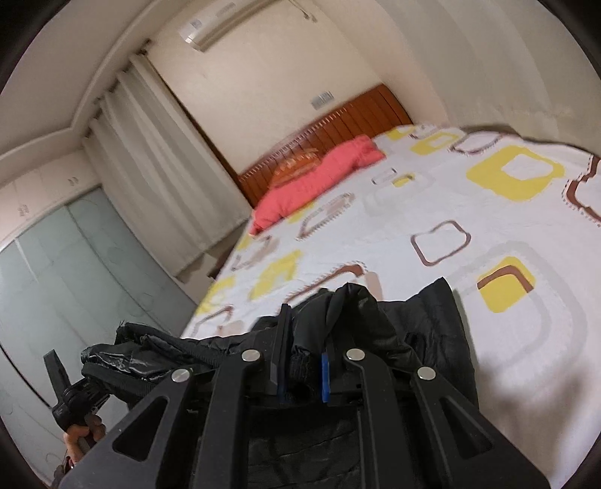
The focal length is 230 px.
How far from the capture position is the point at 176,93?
1412 mm

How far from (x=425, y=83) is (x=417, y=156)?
0.428 meters

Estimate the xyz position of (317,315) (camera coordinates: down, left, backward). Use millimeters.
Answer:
(27, -6, -97)

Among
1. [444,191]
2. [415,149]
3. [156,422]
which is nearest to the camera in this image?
[156,422]

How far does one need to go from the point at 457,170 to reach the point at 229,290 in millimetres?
916

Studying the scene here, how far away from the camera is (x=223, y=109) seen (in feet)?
4.937

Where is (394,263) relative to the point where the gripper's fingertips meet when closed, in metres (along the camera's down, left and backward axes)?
(-0.016, -0.174, -0.292)

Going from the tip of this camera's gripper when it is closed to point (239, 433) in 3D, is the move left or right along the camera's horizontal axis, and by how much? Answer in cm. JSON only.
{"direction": "left", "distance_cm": 1.7}

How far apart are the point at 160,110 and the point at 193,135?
466 mm

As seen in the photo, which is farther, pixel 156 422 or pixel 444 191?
pixel 444 191

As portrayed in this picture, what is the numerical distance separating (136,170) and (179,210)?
665 mm

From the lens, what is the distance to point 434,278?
0.326 metres

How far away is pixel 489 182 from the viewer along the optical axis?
1.242ft

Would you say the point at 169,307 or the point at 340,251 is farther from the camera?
the point at 169,307

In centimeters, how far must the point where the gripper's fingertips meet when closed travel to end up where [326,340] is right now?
4.3

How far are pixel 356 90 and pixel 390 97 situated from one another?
0.836 feet

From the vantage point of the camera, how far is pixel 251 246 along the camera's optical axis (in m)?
1.264

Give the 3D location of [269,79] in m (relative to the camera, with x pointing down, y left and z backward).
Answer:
(-1.319, 0.267, -1.368)

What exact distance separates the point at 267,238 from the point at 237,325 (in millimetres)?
641

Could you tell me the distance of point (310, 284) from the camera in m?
0.558

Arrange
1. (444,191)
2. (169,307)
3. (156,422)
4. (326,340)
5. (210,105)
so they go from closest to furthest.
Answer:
(156,422) < (326,340) < (444,191) < (210,105) < (169,307)

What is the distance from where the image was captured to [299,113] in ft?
4.918

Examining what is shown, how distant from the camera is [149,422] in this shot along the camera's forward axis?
43 millimetres

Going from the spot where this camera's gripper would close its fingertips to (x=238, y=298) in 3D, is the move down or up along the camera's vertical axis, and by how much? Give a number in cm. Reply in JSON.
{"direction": "down", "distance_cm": 12.3}

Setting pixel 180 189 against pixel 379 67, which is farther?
pixel 180 189

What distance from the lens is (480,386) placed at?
0.160 meters

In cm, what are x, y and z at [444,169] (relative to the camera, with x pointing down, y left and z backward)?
(-25.3, -42.3, -57.1)
